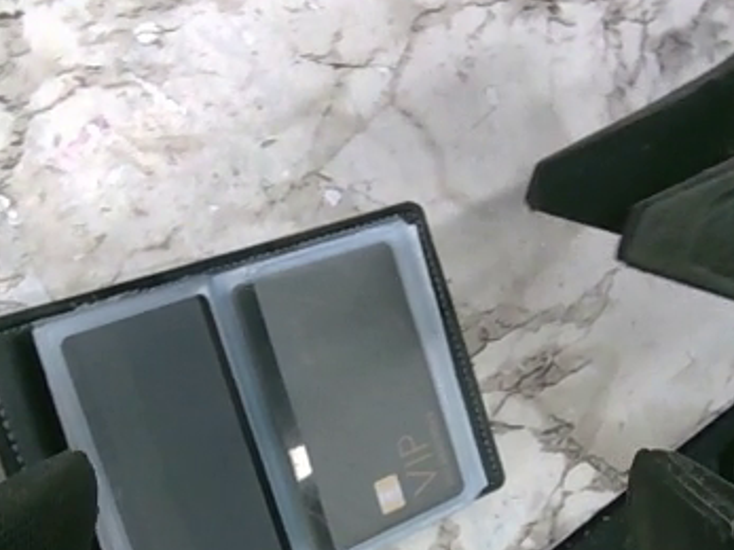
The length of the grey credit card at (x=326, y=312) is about 0.085 metres.
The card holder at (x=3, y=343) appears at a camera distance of 0.213 metres.
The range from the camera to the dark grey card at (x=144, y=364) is 0.236 metres.
